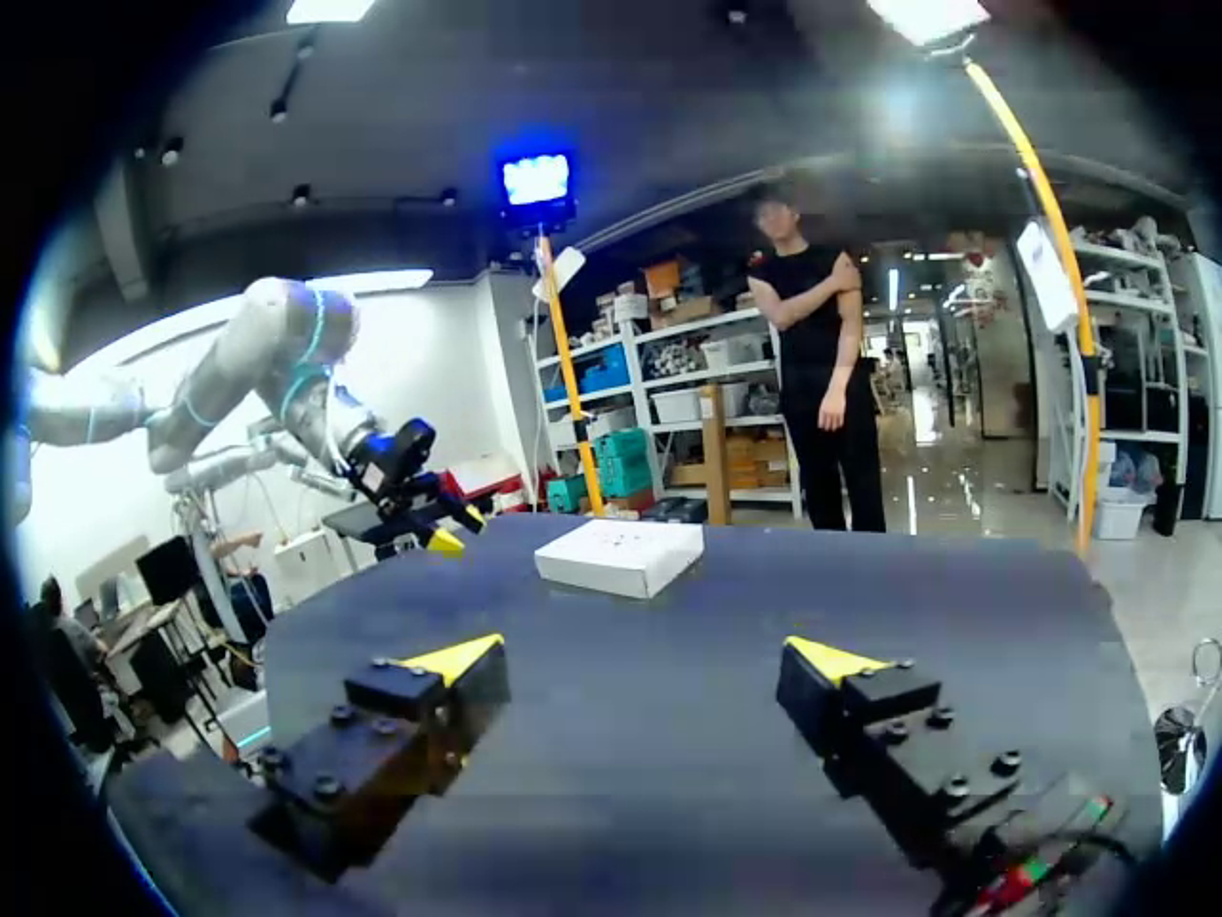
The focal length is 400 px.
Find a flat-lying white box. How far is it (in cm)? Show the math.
Location: (608, 554)
Endpoints: (535, 553), (691, 562)
Size in pixels = sqrt((691 - 535)^2 + (562 - 553)^2) = 156 px
Actual size: about 22.2 cm
Depth = focal length * actual size / size in pixels = 400 * 22.2 / 156 = 56.9 cm
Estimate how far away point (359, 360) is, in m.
2.643
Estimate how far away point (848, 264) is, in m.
1.094
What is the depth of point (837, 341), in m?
1.196
